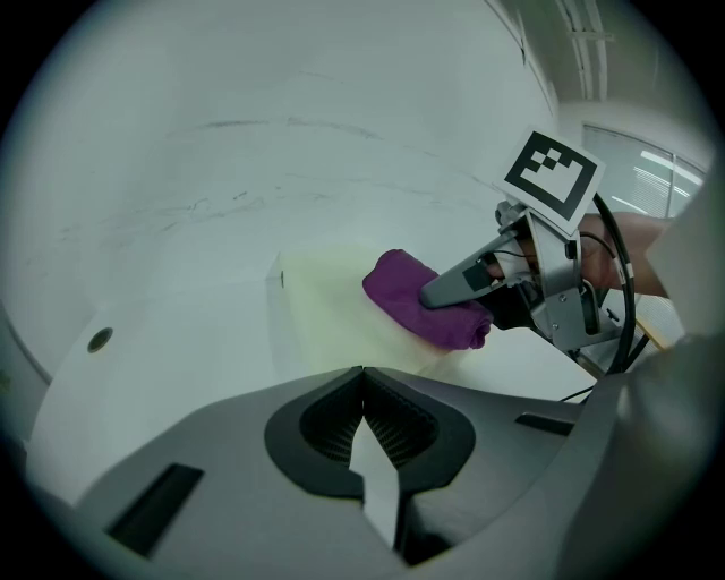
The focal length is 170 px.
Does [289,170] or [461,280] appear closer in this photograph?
[461,280]

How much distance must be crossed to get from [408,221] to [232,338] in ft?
1.579

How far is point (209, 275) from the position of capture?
27.9cm

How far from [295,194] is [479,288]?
339 millimetres

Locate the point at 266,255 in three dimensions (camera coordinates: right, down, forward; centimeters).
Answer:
(-20.0, -6.9, 32.4)

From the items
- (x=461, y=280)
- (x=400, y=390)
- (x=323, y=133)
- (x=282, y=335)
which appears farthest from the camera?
(x=323, y=133)

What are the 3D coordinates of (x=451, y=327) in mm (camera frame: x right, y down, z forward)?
(88, 40, 158)

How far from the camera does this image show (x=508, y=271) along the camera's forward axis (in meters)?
0.109

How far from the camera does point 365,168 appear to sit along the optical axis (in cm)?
33.2

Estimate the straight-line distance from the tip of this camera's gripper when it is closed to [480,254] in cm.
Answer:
11.7

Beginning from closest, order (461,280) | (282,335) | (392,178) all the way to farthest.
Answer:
(461,280) < (282,335) < (392,178)

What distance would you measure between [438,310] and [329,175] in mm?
324

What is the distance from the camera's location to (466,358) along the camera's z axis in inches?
8.44

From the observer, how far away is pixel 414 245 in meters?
0.513

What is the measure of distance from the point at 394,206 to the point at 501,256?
0.359 metres

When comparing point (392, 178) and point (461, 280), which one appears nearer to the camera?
point (461, 280)

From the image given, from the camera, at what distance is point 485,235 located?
71.8 cm

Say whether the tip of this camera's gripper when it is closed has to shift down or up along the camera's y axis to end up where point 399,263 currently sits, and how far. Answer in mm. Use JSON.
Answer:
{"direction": "up", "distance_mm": 83}

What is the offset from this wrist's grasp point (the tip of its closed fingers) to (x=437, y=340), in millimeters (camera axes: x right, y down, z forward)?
(70, 1, 56)

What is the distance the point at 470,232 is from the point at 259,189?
2.468ft

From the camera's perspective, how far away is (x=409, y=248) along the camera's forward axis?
1.673 ft

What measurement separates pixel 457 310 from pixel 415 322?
4.6cm

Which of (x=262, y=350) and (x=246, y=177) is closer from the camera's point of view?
(x=262, y=350)

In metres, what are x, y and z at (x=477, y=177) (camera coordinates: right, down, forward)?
(0.434, -0.424, 0.512)

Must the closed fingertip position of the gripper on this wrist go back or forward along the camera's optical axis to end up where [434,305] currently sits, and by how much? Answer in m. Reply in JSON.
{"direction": "forward", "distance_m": 0.056}

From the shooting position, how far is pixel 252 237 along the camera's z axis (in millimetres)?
293

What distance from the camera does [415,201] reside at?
1.428 feet
